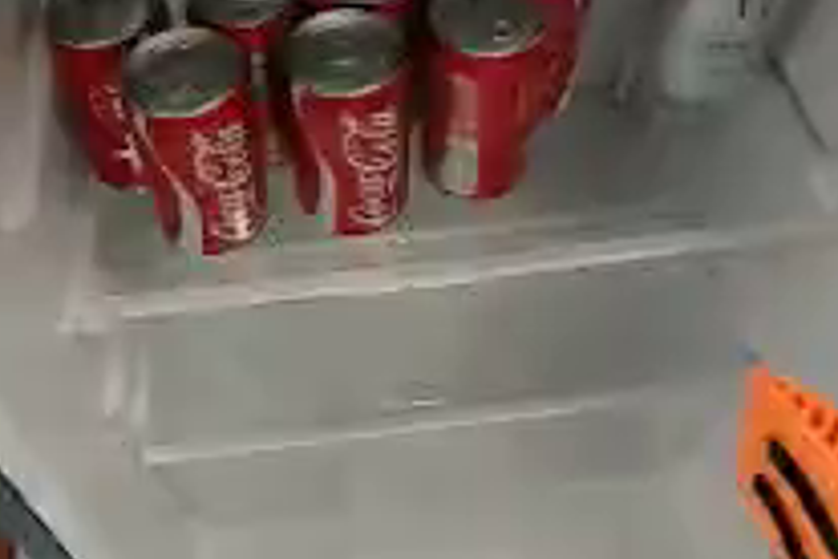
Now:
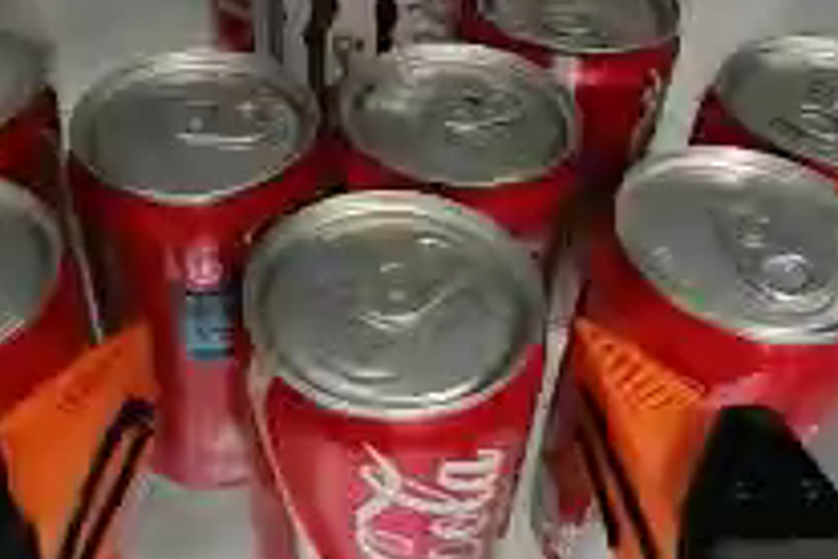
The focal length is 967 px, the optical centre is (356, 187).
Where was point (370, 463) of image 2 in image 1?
[342, 118]
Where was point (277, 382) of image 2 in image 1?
[304, 92]
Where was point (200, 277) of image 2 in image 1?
[259, 59]
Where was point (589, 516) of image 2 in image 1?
[446, 153]
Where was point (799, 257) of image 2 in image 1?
[508, 20]
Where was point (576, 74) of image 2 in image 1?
out of view
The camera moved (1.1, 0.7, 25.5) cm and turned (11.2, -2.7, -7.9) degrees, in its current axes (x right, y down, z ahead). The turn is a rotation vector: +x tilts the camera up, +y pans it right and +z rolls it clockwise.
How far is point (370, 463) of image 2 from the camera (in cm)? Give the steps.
In image 1: (342, 118)
Lens distortion: small
With the camera's turn undone = (342, 118) rotated by (-11.2, 2.7, 7.9) degrees = (384, 309)
Parallax in y = 309 - 463 = -154 px
Pixels from centre = 309 - 187 = 122 px
Depth = (focal length * move down - pixels from centre * move ahead) / parallax = (967 * 0.7 - 122 * 25.5) / (-154) = (676.9 - 3111) / (-154) = -2434.1 / (-154) = 15.8 cm
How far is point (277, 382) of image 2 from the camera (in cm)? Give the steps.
In image 1: (304, 92)
Lens distortion: small
With the camera's turn undone = (304, 92) rotated by (-11.2, 2.7, 7.9) degrees = (350, 278)
Parallax in y = 278 - 382 = -104 px
Pixels from centre = 278 - 187 = 91 px
Depth = (focal length * move down - pixels from centre * move ahead) / parallax = (967 * 0.7 - 91 * 25.5) / (-104) = (676.9 - 2320.5) / (-104) = -1643.6 / (-104) = 15.8 cm
